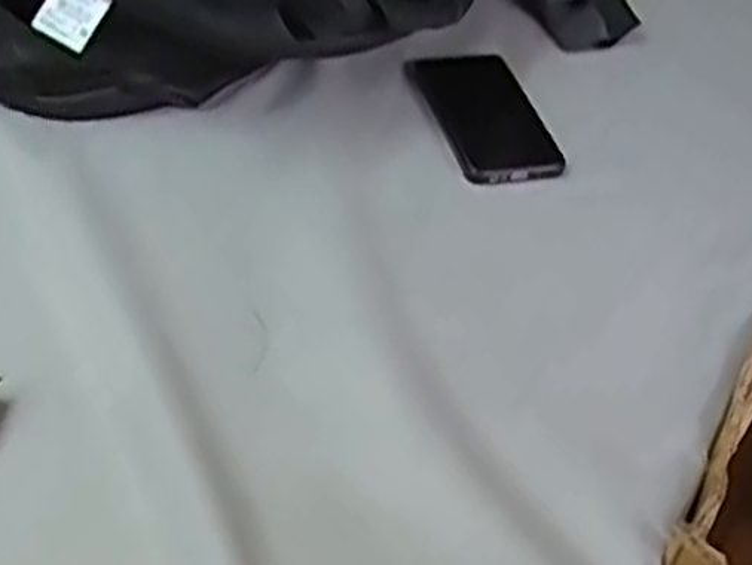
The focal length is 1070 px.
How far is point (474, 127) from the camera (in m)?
0.803
